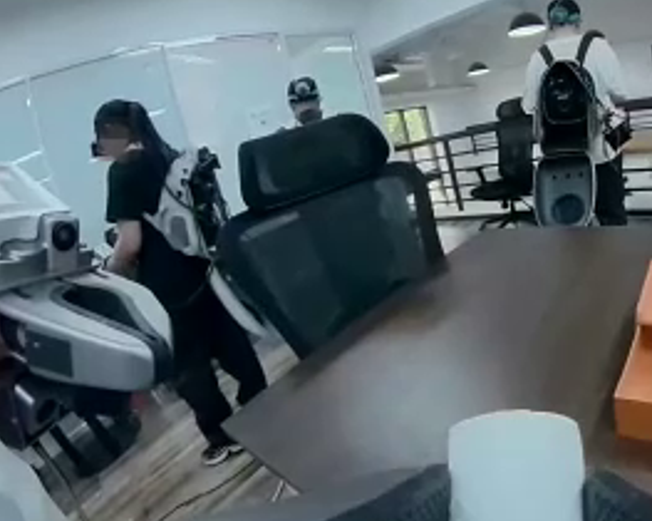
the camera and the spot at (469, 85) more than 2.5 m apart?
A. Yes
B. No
A
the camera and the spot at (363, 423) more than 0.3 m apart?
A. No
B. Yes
B
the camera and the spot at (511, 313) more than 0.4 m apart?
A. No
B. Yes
B
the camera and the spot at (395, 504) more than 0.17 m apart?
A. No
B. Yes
A
